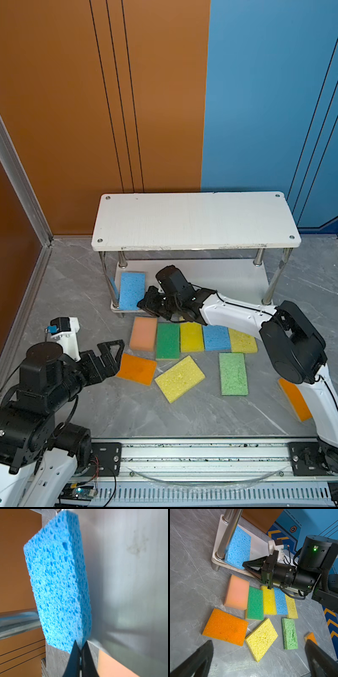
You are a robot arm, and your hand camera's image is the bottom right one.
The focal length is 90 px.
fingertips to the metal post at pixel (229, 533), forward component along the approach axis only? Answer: around 0.192 metres
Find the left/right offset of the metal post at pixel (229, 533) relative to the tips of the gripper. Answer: left by 0.068 metres
